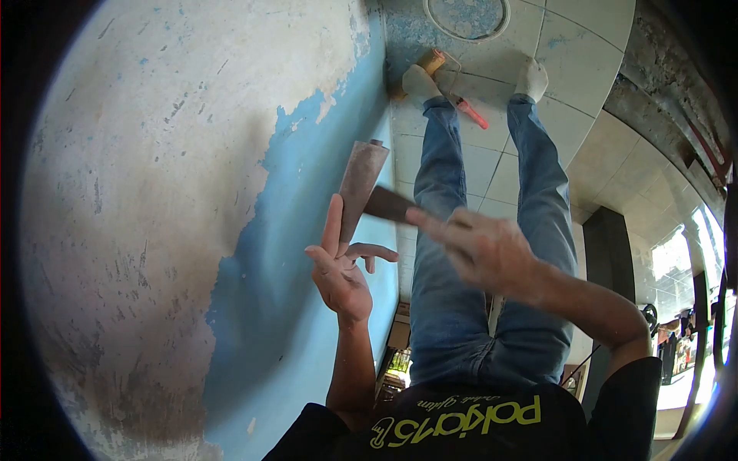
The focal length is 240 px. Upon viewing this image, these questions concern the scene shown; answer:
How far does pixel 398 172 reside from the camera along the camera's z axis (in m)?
1.133

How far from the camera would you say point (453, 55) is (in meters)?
0.549

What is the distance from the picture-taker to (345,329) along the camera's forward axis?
0.901 ft

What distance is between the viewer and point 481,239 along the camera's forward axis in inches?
8.24

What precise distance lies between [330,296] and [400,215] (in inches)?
4.47

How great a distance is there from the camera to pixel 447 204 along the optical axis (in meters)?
0.502

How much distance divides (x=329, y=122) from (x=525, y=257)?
426 millimetres

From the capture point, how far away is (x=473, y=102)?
680mm

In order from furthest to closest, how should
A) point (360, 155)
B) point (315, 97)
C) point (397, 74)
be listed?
point (397, 74)
point (315, 97)
point (360, 155)

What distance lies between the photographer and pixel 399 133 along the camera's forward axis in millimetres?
912

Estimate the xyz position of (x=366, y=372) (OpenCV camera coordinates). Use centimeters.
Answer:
(-2.2, 19.9, 30.1)

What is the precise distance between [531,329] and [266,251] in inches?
19.00

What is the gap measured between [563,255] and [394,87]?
0.717m

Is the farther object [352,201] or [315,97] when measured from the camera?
[315,97]

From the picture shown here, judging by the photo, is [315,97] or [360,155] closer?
[360,155]

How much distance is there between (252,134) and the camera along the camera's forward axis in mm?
260

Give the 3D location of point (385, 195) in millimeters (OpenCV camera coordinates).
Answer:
(4, -45, 261)

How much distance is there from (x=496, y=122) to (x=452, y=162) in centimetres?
35.0

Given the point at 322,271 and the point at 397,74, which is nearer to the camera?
the point at 322,271

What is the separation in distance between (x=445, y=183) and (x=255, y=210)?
1.364 ft

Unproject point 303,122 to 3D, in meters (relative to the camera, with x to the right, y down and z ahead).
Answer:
(-0.135, -0.194, 0.358)

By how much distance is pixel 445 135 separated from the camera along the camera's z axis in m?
0.598

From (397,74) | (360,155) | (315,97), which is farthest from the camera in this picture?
(397,74)
